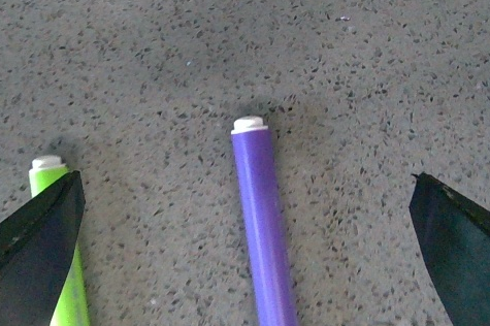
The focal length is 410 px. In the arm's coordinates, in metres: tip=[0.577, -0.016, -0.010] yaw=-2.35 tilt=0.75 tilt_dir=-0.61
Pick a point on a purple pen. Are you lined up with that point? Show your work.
Purple pen: pixel (263, 231)
Going straight down, the gripper lands at: (249, 191)
Error right in the picture ≈ 0.005 m
Error up in the picture ≈ -0.015 m
Picture right, in the arm's axes = (cos(yaw), sin(yaw)) = (cos(-2.35), sin(-2.35)) = (-0.703, -0.711)
Picture up, in the arm's axes = (-sin(yaw), cos(yaw)) = (0.711, -0.703)
Move = error right × picture right + error up × picture up = 0.005 × (-0.703, -0.711) + (-0.015) × (0.711, -0.703) = (-0.014, 0.007) m
New position = tip + move = (0.577, -0.016) + (-0.014, 0.007) = (0.563, -0.009) m
Distance to move = √((-0.014)² + 0.007²) = 0.016 m
Lined up (within 0.02 m)? 0.016 < 0.02, so yes
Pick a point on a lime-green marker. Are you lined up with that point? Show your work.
Lime-green marker: pixel (77, 314)
Going straight down, the gripper lands at: (249, 191)
Error right in the picture ≈ -0.069 m
Error up in the picture ≈ -0.050 m
Picture right, in the arm's axes = (cos(yaw), sin(yaw)) = (cos(-2.35), sin(-2.35)) = (-0.703, -0.711)
Picture up, in the arm's axes = (-sin(yaw), cos(yaw)) = (0.711, -0.703)
Move = error right × picture right + error up × picture up = -0.069 × (-0.703, -0.711) + (-0.050) × (0.711, -0.703) = (0.013, 0.084) m
New position = tip + move = (0.577, -0.016) + (0.013, 0.084) = (0.590, 0.068) m
Distance to move = √(0.013² + 0.084²) = 0.085 m
Lined up (within 0.02 m)? 0.085 ≥ 0.02, so no
